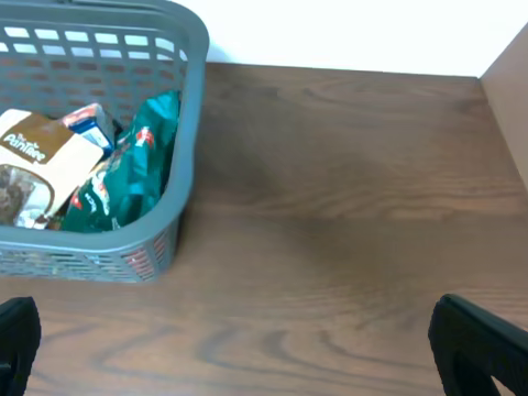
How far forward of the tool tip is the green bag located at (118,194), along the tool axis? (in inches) 11.0 inches.
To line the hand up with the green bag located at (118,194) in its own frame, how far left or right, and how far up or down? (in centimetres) Left by 13.3 centimetres, down by 8.7 centimetres.
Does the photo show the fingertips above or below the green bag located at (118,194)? Below.
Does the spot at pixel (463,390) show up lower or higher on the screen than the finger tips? Lower.
